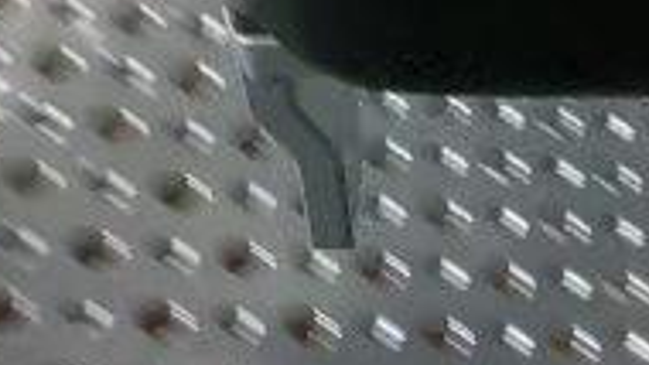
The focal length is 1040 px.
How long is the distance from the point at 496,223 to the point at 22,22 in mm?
112

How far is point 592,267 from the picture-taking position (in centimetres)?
22.8

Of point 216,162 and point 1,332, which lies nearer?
point 1,332

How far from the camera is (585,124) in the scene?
24.5 centimetres

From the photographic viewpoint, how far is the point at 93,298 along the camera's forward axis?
21.0 centimetres

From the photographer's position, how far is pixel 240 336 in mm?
211

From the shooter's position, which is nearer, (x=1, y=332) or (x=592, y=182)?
(x=1, y=332)

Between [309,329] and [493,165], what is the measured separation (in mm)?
59

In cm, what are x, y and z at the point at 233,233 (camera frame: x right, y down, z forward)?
(-1.9, 1.1, 22.0)

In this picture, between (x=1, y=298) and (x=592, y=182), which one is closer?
(x=1, y=298)

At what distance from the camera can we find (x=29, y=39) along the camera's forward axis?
23.4 centimetres

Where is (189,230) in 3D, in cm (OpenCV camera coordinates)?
(-2.7, 1.0, 21.9)

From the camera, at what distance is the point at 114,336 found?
207 mm

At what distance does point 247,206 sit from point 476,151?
5.4 centimetres

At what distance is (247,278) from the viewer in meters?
0.216

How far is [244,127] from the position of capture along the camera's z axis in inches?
9.11

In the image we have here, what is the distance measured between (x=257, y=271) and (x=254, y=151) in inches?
1.09

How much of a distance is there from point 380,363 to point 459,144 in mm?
56

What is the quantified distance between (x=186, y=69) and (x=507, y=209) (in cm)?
7.8

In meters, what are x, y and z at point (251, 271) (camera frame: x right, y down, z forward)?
(-0.015, 0.018, 0.217)

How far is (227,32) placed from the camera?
0.242m
